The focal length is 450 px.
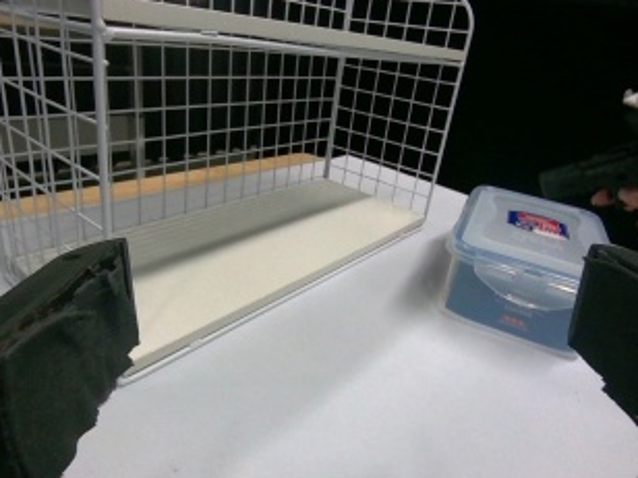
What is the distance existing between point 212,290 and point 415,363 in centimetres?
15.5

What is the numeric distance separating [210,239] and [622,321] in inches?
14.28

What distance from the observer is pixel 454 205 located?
639 mm

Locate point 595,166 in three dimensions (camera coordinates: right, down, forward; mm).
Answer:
(294, -77, 481)

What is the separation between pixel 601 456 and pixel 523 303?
0.11m

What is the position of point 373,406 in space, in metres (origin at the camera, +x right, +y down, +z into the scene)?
(0.033, 0.101, 0.271)

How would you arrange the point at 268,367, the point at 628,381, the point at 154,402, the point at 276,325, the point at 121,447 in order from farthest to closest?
the point at 276,325
the point at 268,367
the point at 154,402
the point at 121,447
the point at 628,381

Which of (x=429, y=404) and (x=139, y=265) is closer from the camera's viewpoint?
(x=429, y=404)

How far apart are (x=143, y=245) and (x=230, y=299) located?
10.6 cm

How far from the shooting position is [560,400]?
0.30 metres

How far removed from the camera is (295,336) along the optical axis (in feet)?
1.05

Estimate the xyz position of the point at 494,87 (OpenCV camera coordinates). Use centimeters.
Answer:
(34.7, -30.0, 89.8)

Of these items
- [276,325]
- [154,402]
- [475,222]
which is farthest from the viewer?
[475,222]

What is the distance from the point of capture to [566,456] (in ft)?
0.84

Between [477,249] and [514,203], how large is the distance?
0.458 feet

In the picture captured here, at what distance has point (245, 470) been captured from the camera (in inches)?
8.64

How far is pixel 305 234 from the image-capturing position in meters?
0.44

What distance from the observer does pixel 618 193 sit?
474 millimetres

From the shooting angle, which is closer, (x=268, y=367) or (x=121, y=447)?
(x=121, y=447)

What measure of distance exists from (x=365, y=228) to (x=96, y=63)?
1.094 ft

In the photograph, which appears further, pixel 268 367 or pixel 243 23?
pixel 268 367

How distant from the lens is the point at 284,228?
45.0 centimetres

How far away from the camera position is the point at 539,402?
0.967 ft
